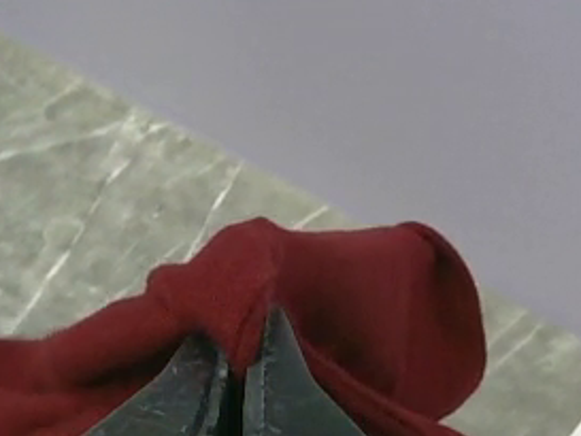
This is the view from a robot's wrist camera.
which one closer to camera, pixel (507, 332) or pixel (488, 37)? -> Pixel (488, 37).
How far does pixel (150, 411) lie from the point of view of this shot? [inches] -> 3.7 in.
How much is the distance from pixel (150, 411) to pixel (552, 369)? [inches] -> 25.6 in.
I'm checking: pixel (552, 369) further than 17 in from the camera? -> Yep.
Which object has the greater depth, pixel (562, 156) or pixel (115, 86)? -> Pixel (115, 86).
